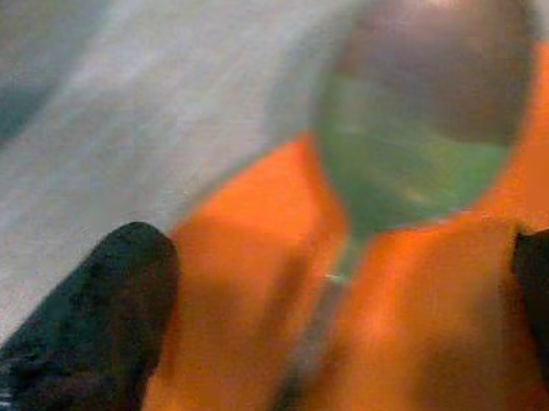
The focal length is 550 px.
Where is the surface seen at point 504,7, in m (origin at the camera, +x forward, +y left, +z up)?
(0.114, -0.049, 0.042)

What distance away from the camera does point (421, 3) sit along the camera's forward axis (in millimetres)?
114

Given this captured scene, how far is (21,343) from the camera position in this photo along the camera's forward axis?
67 millimetres

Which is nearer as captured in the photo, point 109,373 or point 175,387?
point 109,373

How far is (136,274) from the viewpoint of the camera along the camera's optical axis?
0.083 m

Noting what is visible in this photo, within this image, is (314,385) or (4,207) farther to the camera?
(4,207)

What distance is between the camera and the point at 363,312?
102 mm

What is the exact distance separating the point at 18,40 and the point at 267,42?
6.5 centimetres

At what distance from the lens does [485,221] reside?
0.103m

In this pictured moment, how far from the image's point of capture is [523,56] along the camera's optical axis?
11.0 cm

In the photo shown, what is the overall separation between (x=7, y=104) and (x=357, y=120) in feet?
0.288

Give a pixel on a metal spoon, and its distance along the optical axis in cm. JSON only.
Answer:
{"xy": [422, 89], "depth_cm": 10.9}

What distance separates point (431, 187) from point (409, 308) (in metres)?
0.023

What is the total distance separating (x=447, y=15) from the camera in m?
0.113

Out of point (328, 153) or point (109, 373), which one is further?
point (328, 153)

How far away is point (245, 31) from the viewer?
0.484ft

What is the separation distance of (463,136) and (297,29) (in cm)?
6.1

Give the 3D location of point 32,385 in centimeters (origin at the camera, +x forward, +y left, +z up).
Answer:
(6.3, 2.7, -2.0)
